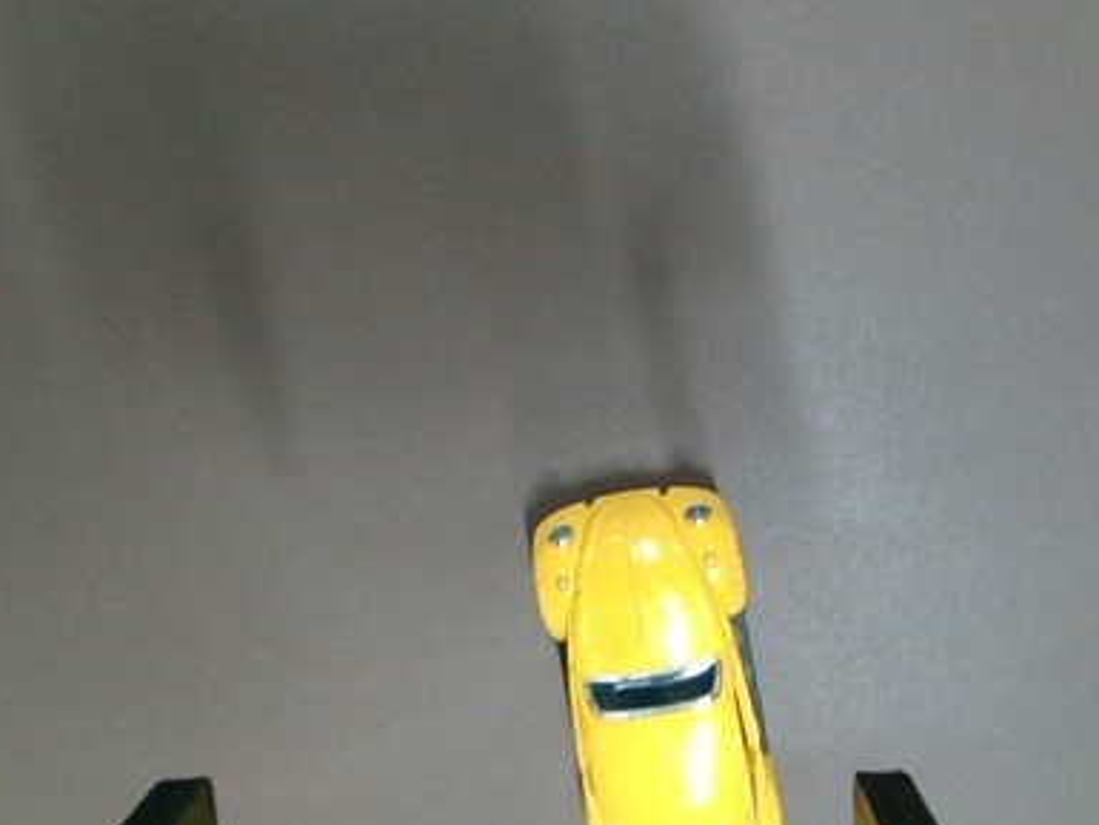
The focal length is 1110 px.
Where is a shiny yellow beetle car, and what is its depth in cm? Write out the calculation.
Position in the image: (640, 569)
Opposite edges: (572, 720), (758, 689)
Size in pixels = √((758 - 572)² + (720 - 689)²) = 189 px
Real size ≈ 4.1 cm
Distance = focal length × real size / size in pixels = 1110 × 4.1 / 189 = 24.1 cm
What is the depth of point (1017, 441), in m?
0.257
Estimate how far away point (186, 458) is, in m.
0.262
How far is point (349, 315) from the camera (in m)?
0.256
